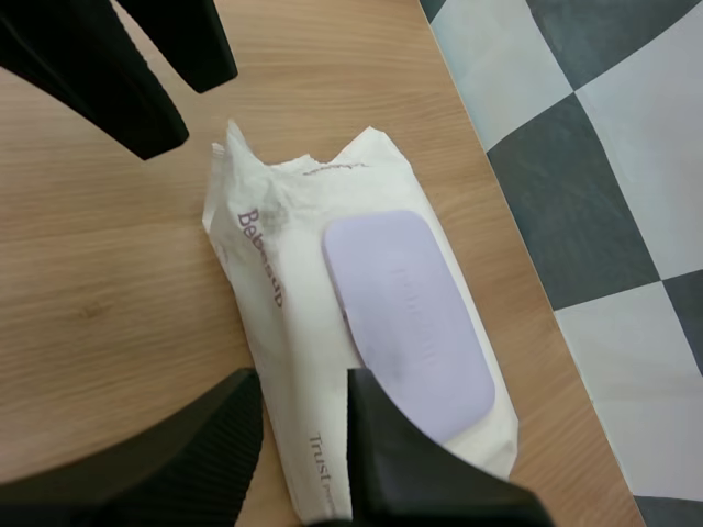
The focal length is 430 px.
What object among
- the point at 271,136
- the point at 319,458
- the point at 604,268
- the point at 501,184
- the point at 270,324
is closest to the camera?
the point at 319,458

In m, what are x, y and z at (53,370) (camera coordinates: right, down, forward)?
(-0.140, 0.048, 0.197)

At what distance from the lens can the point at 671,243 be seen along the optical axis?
0.288 m

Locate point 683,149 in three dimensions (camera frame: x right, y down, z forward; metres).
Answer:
(0.213, -0.077, 0.273)

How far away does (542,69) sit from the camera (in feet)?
1.112

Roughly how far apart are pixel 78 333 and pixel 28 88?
14.1 cm

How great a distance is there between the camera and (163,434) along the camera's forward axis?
0.252 ft

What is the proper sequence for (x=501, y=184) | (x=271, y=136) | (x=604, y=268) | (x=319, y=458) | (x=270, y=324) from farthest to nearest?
(x=501, y=184) > (x=604, y=268) > (x=271, y=136) > (x=270, y=324) > (x=319, y=458)

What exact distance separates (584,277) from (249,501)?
0.956ft

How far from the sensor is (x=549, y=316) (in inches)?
14.03

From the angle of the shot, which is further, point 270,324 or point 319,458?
point 270,324

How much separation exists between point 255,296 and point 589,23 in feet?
1.006

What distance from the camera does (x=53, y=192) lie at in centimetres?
22.0

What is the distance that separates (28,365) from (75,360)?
0.060 ft

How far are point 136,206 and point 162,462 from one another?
0.206 meters

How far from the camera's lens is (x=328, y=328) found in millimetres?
184

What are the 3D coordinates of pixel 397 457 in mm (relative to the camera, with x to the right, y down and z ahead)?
(7, 30, 66)

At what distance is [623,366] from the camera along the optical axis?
0.326 metres

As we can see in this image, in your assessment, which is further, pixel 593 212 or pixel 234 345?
pixel 593 212

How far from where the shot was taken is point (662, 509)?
1.051ft

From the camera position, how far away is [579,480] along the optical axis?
0.313m

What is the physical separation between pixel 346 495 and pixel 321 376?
0.159 ft

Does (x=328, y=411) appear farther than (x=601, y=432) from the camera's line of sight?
No
